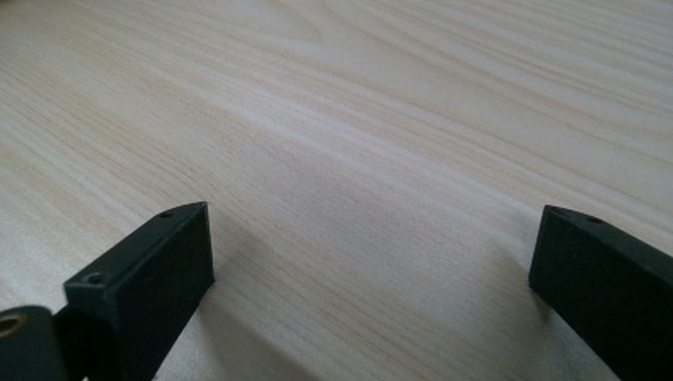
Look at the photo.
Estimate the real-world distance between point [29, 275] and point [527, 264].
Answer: about 14.5 cm
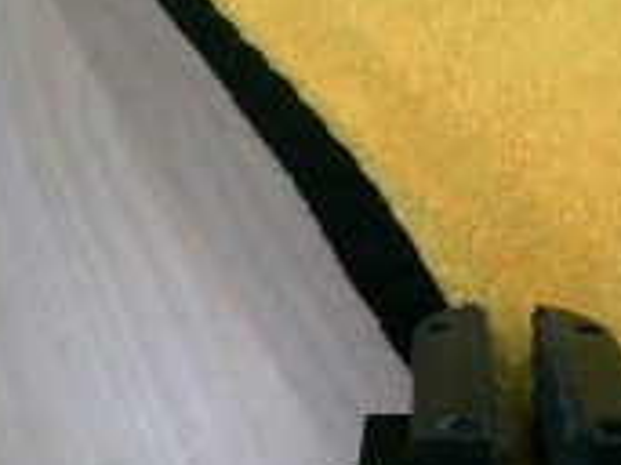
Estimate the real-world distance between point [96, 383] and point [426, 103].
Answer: about 7.8 cm
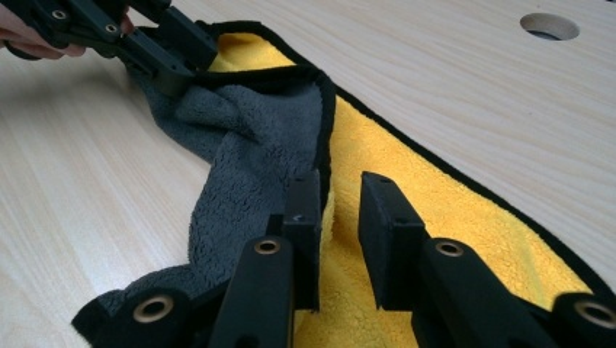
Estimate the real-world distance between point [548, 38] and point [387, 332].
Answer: about 32.1 cm
